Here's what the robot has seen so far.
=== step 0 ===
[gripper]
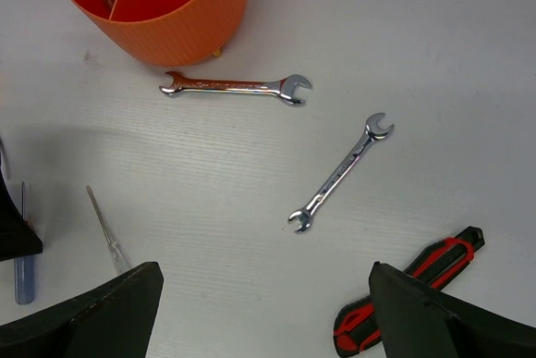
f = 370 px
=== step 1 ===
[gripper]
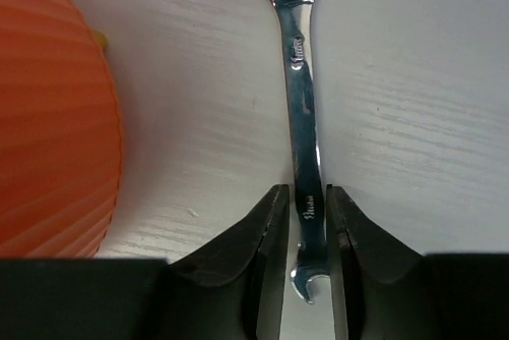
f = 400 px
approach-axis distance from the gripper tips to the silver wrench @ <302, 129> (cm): 1.3
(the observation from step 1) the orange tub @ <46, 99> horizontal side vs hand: left
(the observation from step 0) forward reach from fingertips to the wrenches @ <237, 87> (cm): 24.7
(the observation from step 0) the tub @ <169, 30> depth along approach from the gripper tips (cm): 21.7
